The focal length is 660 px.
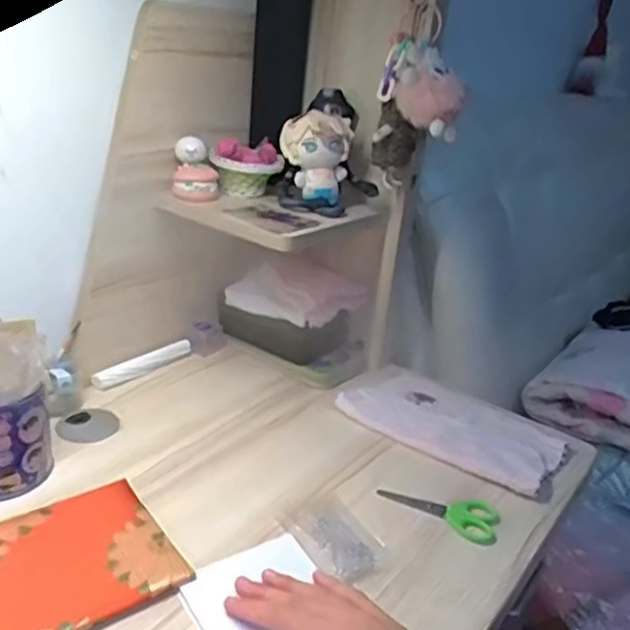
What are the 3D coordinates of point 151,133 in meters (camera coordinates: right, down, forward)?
(-0.175, -0.193, 0.700)

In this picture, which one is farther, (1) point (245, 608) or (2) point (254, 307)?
(2) point (254, 307)

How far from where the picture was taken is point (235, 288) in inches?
31.38

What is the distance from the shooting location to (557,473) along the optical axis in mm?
676

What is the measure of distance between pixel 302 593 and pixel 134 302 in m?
0.413

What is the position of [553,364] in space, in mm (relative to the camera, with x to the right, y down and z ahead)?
(437, 91, 1201)

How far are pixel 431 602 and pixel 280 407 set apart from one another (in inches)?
11.33

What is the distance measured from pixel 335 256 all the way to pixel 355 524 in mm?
380

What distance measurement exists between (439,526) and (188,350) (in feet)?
1.292

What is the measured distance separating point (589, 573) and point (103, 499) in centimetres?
62.1

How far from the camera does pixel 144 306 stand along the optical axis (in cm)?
76.8

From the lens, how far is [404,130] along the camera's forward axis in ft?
2.272

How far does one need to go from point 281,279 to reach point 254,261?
0.072 meters

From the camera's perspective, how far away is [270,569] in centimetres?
49.1

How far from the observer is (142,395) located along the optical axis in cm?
72.6

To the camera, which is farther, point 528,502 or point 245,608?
point 528,502

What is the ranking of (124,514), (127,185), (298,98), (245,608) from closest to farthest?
(245,608), (124,514), (127,185), (298,98)

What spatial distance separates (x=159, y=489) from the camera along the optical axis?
0.578 m

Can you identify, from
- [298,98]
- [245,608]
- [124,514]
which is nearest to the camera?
[245,608]

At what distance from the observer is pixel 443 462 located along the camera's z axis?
0.665 m

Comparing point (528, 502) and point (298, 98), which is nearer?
point (528, 502)

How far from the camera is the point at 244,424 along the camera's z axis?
70.5cm

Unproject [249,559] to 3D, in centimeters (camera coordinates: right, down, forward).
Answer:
(-5.0, 18.7, 50.1)
